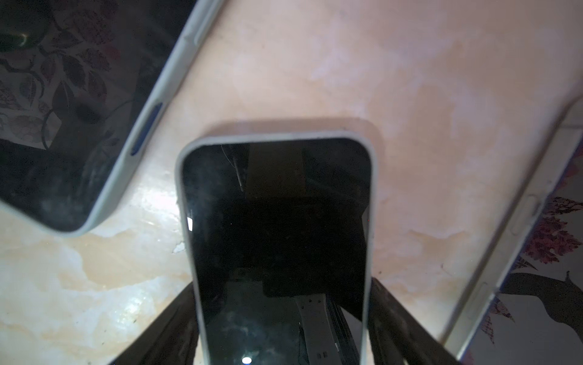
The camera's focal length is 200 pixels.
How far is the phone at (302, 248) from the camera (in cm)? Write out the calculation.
Actual span ≈ 7.3 cm
Edges: (186, 248), (369, 248)
Apparent span = 369 - 186 = 183 px
Depth = focal length · actual span / apparent span = 200 · 7.3 / 183 = 8.0 cm
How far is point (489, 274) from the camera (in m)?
0.094
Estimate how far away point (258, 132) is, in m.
0.080
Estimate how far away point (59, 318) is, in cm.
9.8
